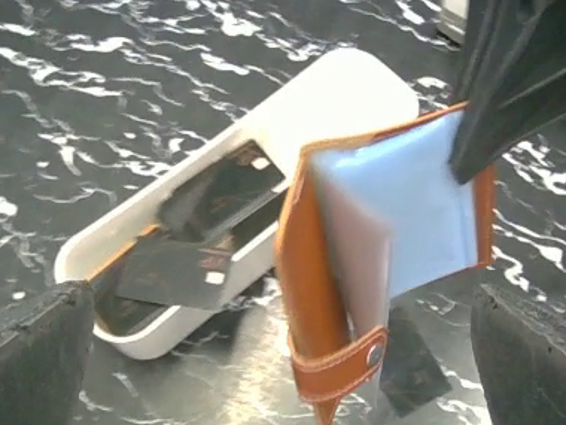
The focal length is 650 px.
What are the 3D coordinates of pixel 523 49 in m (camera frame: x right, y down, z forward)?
(0.095, -0.064, 0.253)

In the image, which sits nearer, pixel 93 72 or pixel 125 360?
pixel 125 360

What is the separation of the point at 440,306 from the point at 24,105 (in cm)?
46.6

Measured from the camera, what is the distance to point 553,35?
25.7 centimetres

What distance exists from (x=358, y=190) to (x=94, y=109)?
46.8 centimetres

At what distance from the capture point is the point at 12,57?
2.305 feet

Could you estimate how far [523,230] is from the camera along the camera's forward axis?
60.2 cm

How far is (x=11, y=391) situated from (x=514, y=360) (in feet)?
0.298

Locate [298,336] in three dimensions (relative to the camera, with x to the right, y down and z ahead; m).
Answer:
(0.006, 0.048, 0.249)

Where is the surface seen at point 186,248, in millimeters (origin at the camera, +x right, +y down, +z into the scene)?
(-77, 29, 516)

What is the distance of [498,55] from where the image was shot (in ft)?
0.854

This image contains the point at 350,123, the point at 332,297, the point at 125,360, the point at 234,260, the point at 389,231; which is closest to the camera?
the point at 389,231

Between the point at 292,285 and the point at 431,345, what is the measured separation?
13.54 inches

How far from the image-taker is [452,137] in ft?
0.920

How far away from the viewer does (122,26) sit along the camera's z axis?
0.718 metres

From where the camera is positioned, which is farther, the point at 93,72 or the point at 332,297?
the point at 93,72

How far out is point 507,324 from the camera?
0.413 feet

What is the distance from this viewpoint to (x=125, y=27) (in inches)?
28.21

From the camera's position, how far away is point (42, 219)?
617 mm

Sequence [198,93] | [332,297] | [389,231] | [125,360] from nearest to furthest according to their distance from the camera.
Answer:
[389,231] → [332,297] → [125,360] → [198,93]

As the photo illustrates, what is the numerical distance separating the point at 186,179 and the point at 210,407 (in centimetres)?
19.5

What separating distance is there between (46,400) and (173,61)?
609 millimetres

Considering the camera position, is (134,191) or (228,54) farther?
(228,54)
